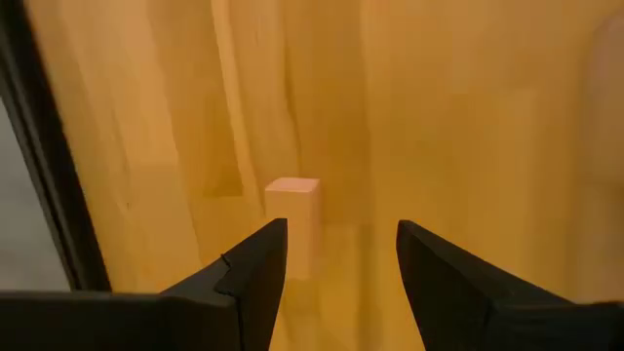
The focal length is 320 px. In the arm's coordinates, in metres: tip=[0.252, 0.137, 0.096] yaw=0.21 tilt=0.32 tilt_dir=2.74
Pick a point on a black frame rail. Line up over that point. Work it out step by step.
Black frame rail: pixel (49, 185)
Where the gripper would land: (372, 182)
Gap right in the image ≈ -0.254 m
Gap up in the image ≈ -0.008 m
Image right, in the arm's axes = (cos(yaw), sin(yaw)) = (cos(0.21), sin(0.21)) = (0.978, 0.208)
Image up, in the arm's axes = (-sin(yaw), cos(yaw)) = (-0.208, 0.978)
Move = gap right × image right + gap up × image up = -0.254 × (0.978, 0.208) + (-0.008) × (-0.208, 0.978) = (-0.247, -0.061) m
Target = tip + move = (0.252, 0.137) + (-0.247, -0.061) = (0.005, 0.076) m
Distance to move = √((-0.247)² + (-0.061)²) = 0.254 m
Lined up already (within 0.02 m)? 0.254 ≥ 0.02, so no
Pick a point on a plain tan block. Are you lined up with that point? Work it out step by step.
Plain tan block: pixel (292, 210)
Where the gripper would land: (372, 182)
Gap right in the image ≈ -0.043 m
Gap up in the image ≈ -0.012 m
Image right, in the arm's axes = (cos(yaw), sin(yaw)) = (cos(0.21), sin(0.21)) = (0.978, 0.208)
Image up, in the arm's axes = (-sin(yaw), cos(yaw)) = (-0.208, 0.978)
Move = gap right × image right + gap up × image up = -0.043 × (0.978, 0.208) + (-0.012) × (-0.208, 0.978) = (-0.040, -0.021) m
Target = tip + move = (0.252, 0.137) + (-0.040, -0.021) = (0.212, 0.116) m
Distance to move = √((-0.040)² + (-0.021)²) = 0.045 m
Lined up (within 0.02 m)? 0.045 ≥ 0.02, so no
